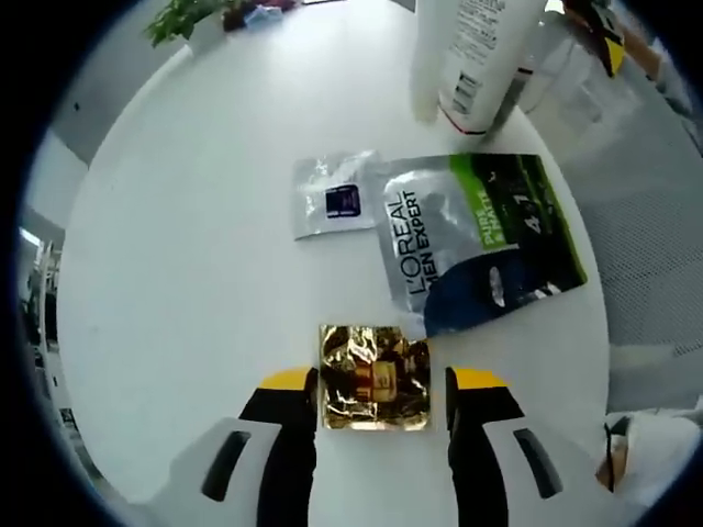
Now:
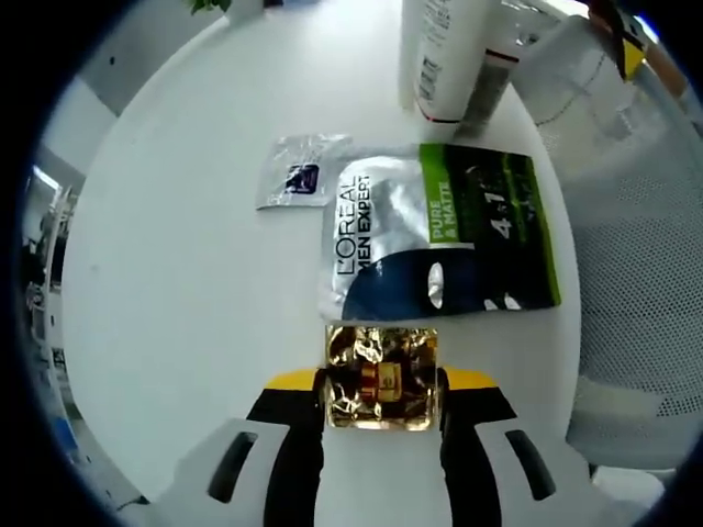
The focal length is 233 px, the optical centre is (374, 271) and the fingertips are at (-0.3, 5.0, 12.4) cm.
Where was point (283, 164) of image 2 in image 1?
[316, 187]
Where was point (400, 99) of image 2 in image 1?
[414, 111]
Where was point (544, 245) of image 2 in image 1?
[565, 233]
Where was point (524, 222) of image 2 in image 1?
[547, 216]
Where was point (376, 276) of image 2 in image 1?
[444, 288]
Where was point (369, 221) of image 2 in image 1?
[426, 236]
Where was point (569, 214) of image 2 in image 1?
[575, 199]
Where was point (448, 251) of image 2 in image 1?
[500, 254]
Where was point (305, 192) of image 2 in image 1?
[350, 215]
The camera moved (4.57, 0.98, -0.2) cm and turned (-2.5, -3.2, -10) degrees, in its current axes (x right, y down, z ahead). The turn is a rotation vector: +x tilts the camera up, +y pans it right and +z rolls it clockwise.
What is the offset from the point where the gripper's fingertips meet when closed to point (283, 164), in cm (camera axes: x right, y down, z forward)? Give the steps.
Match in image 1: (316, 187)
Lens distortion: too large to triangulate
Depth by eye ≈ 14.9 cm
Right of the camera ≈ -6.6 cm
Down from the camera ≈ -7.8 cm
From the fingertips = (right, down, depth) - fingertips = (-6.6, -7.8, 14.9) - (-0.3, 5.0, 12.4) = (-6.3, -12.8, 2.5) cm
Is that point where the fingertips would close? no
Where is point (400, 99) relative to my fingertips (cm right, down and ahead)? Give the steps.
Match in image 1: (414, 111)
Lens distortion: too large to triangulate
Depth by eye ≈ 15.5 cm
Right of the camera ≈ 2.2 cm
Down from the camera ≈ -14.3 cm
From the fingertips = (right, down, depth) - fingertips = (2.2, -14.3, 15.5) - (-0.3, 5.0, 12.4) = (2.5, -19.3, 3.1) cm
Is that point where the fingertips would close? no
